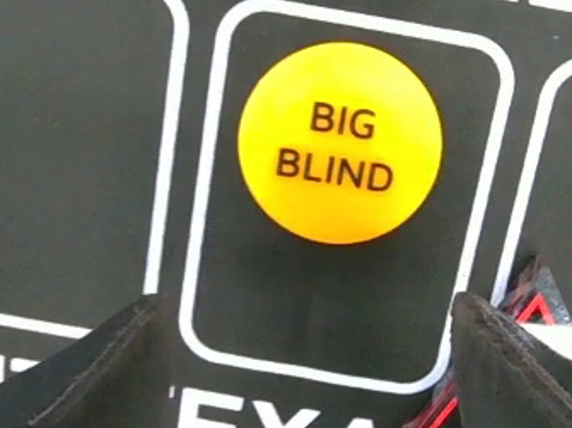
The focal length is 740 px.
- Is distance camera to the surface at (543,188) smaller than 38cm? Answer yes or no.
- Yes
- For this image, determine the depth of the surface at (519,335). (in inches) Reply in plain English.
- Along the camera's viewing axis, the surface at (519,335) is 4.6in out.
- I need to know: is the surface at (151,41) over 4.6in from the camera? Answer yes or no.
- Yes
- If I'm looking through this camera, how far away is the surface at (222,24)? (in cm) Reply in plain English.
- The estimated depth of the surface at (222,24) from the camera is 17.7cm.
